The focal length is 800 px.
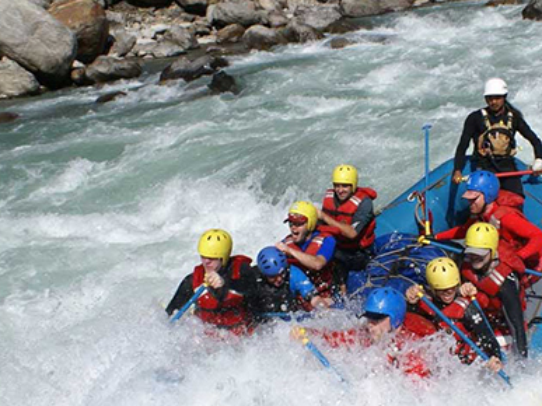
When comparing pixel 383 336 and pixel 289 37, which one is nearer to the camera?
pixel 383 336

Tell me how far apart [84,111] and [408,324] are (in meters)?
9.10

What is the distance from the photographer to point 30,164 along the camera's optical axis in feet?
33.8

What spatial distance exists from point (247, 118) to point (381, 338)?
725 cm

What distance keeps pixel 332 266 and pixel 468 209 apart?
129 cm

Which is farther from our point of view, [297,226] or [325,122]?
[325,122]

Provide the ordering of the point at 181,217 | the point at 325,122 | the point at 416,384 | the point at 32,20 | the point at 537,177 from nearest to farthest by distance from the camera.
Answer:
1. the point at 416,384
2. the point at 537,177
3. the point at 181,217
4. the point at 325,122
5. the point at 32,20

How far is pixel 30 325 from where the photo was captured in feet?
21.2

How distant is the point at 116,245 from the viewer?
7.81 metres

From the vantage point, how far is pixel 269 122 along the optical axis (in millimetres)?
10846

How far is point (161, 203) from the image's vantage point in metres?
8.58

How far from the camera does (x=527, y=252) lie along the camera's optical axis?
5023 millimetres

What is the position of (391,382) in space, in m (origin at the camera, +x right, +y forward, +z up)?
(0.64, 4.22, -0.96)

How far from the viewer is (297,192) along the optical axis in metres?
8.16

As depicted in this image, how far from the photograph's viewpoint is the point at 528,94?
986cm

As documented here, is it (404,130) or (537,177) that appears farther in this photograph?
(404,130)

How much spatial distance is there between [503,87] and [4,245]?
4970mm

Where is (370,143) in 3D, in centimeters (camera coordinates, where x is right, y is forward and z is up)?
(116, 927, 70)

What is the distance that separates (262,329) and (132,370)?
33.5 inches

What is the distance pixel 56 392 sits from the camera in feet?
17.1

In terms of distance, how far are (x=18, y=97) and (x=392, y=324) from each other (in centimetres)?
1089

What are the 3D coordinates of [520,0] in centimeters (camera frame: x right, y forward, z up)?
(517, 1619, 422)

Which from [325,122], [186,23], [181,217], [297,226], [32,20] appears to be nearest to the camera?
[297,226]
